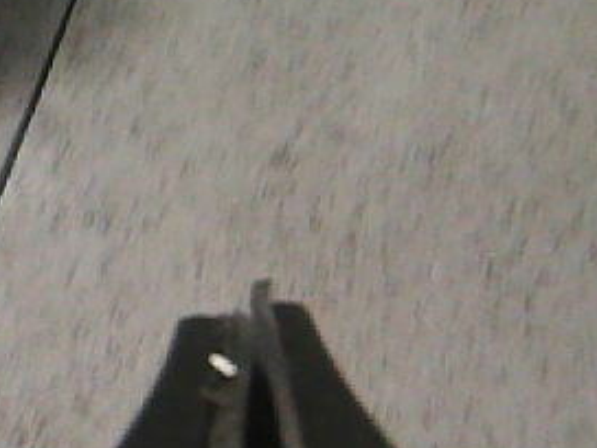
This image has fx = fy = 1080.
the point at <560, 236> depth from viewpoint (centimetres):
33
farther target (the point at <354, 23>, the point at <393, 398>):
point at <354, 23>
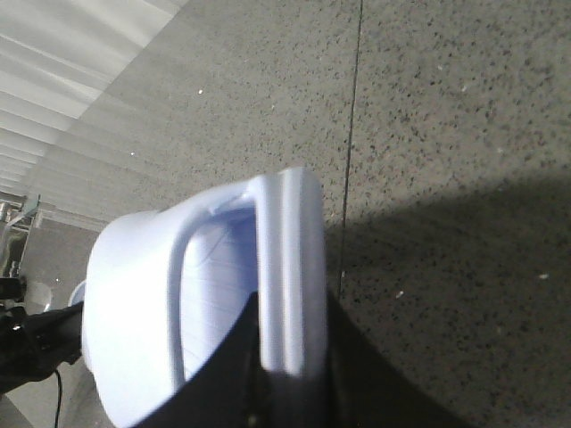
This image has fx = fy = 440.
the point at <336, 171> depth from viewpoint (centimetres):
29
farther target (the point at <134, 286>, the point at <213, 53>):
point at <213, 53>
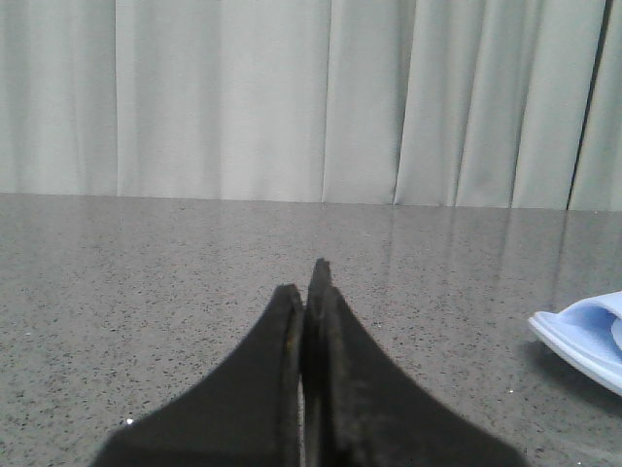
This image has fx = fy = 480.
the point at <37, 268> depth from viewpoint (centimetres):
45
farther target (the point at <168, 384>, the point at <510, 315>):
point at <510, 315>
